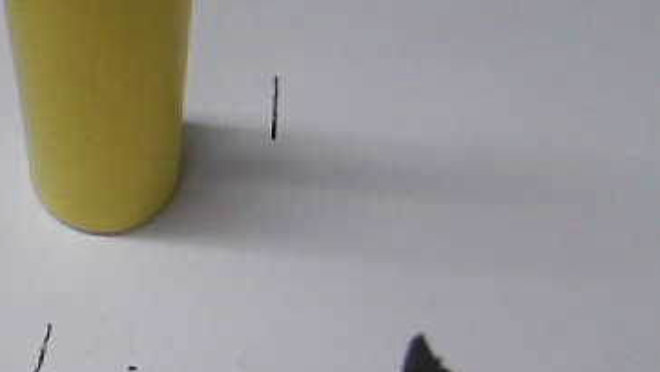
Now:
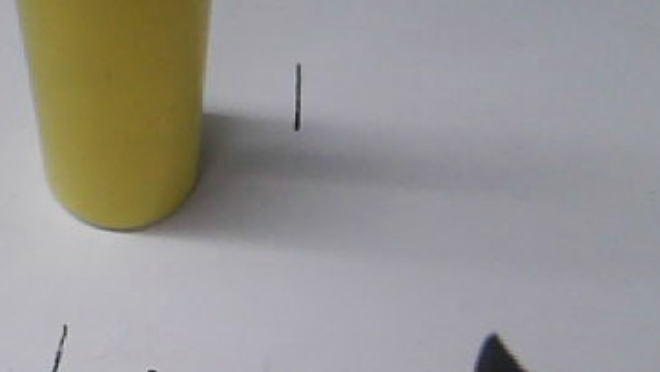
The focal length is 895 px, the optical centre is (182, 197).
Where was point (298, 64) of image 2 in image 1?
[276, 77]
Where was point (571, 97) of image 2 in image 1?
[537, 109]
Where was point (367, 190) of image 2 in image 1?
[342, 197]
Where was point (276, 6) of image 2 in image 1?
[255, 22]
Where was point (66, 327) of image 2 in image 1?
[50, 326]
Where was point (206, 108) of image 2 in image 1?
[187, 118]
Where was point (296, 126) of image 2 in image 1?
[272, 136]
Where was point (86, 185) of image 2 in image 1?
[72, 190]
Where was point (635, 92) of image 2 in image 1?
[598, 104]
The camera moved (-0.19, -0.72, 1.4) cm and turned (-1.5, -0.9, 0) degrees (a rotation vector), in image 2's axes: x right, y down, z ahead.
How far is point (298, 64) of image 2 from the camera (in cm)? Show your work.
In image 1: (276, 77)
Lens distortion: small
With the camera's turn undone = (276, 77) rotated by (1.5, 0.9, 0) degrees = (291, 53)
Parallax in y = 53 - 64 = -11 px
Pixels from centre = 53 - 197 = -144 px
Depth = (focal length * move down - pixels from centre * move ahead) / parallax = (895 * (-0.72) - (-144) * 1.4) / (-11) = (-644.4 - (-201.6)) / (-11) = -442.8 / (-11) = 40.3 cm
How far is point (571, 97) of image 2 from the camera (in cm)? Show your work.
In image 1: (537, 109)
Lens distortion: small
With the camera's turn undone = (537, 109) rotated by (1.5, 0.9, 0) degrees = (554, 85)
Parallax in x = 554 - 571 = -17 px
Pixels from centre = 554 - 182 = 372 px
Depth = (focal length * move right - pixels from centre * move ahead) / parallax = (895 * (-0.19) - 372 * 1.4) / (-17) = (-170.05 - 520.8) / (-17) = -690.85 / (-17) = 40.6 cm
